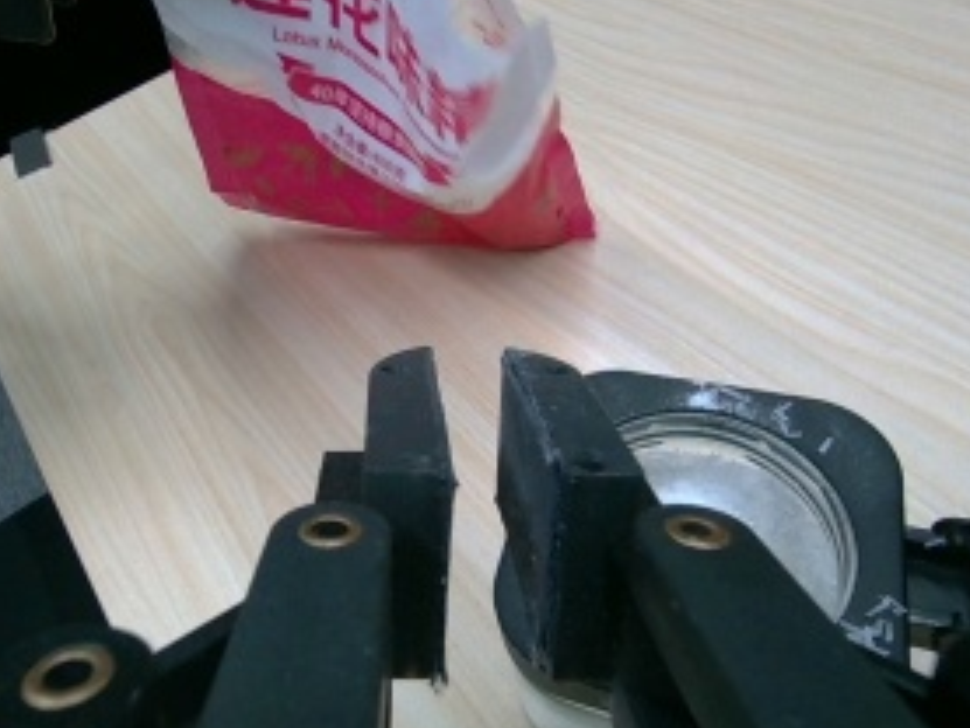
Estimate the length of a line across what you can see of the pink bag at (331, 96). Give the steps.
True size ≈ 13.7 cm
Edge pixels: (183, 96), (555, 96)
Apparent size = 555 - 183 = 372 px
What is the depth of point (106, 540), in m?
0.276
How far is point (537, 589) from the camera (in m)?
0.082
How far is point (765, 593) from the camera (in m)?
0.063
